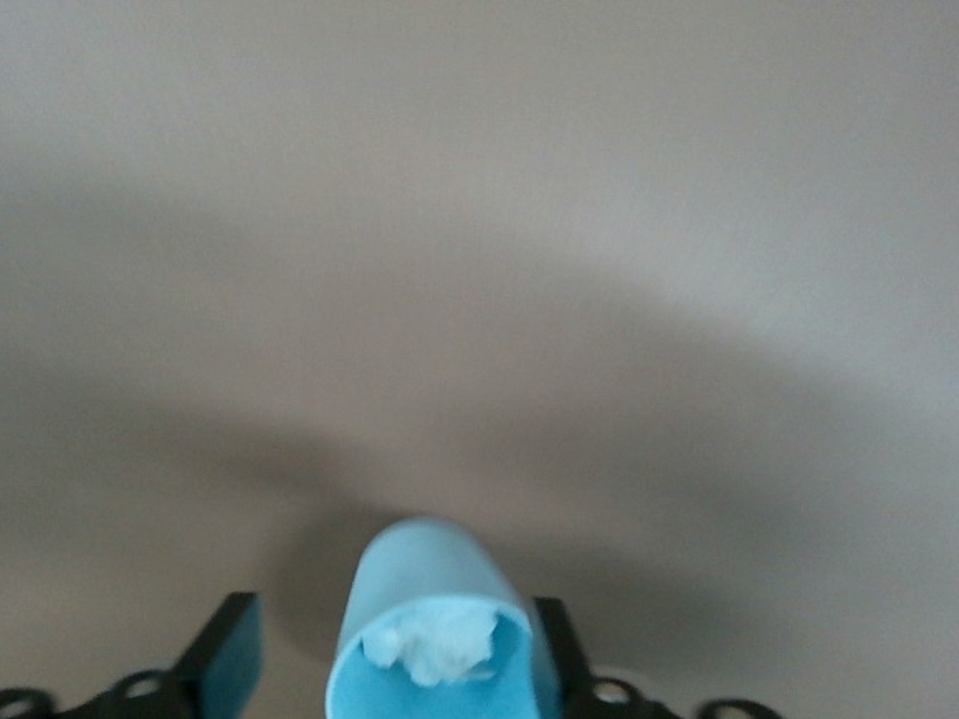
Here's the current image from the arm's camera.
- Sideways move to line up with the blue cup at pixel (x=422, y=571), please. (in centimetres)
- Best guess: 0.6 centimeters right.
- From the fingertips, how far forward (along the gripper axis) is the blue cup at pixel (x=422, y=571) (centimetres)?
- Looks like 5.5 centimeters.
